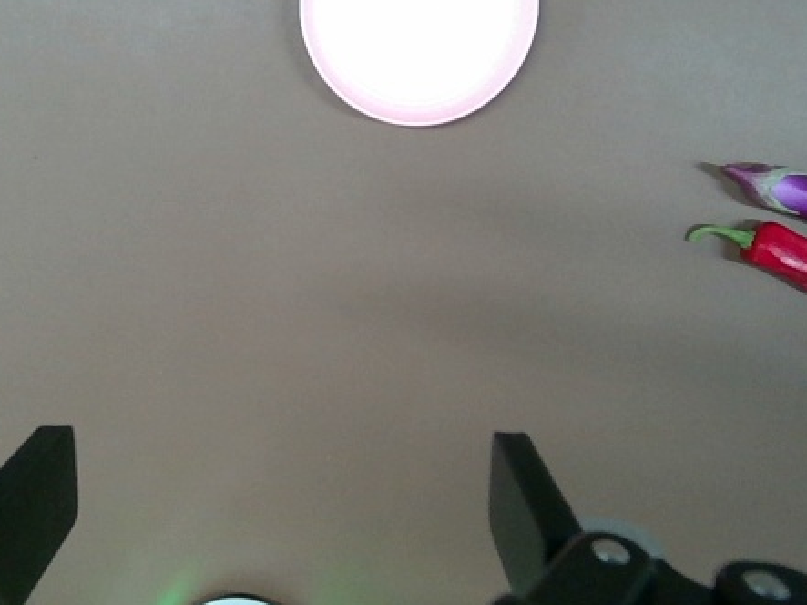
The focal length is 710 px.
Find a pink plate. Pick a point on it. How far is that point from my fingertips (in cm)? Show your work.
Where the fingertips would meet: pixel (283, 473), depth ≈ 16.4 cm
Pink plate: pixel (418, 6), depth ≈ 60.3 cm
Forward = object depth - fingertip depth = 60.3 - 16.4 = 43.9 cm
Right of the fingertips ≈ 8.7 cm
Down from the fingertips ≈ -23.3 cm
Distance = √(forward² + right² + down²) = √(43.9² + 8.7² + (-23.3)²) = 50.5 cm
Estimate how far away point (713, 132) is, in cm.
62.5
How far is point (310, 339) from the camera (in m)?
0.667
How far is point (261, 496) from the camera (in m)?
0.697
